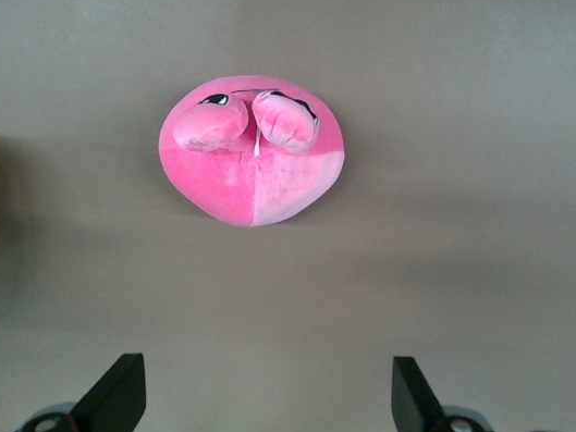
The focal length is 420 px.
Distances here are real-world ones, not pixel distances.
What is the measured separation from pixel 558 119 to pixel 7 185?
671 mm

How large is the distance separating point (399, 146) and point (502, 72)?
0.143 meters

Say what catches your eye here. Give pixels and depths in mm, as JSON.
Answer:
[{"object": "toy", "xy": [253, 147], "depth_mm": 354}]

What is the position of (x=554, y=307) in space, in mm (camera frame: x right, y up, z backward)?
(364, -125, -560)

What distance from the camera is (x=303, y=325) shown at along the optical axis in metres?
0.573

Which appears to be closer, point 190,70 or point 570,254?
point 190,70

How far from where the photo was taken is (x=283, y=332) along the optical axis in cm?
57.6

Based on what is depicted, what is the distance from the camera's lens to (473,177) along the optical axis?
20.09 inches

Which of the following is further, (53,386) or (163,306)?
(53,386)

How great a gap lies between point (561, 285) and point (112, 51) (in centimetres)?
63.3

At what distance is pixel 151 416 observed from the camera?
620 millimetres

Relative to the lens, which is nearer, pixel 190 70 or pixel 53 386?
pixel 190 70

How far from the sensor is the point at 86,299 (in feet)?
1.856

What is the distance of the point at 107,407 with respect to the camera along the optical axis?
12.2 cm

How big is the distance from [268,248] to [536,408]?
467mm

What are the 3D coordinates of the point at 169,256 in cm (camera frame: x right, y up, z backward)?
(-15.2, -5.2, -54.6)

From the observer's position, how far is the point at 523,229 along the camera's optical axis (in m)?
0.529

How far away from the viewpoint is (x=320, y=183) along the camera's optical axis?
1.373 ft
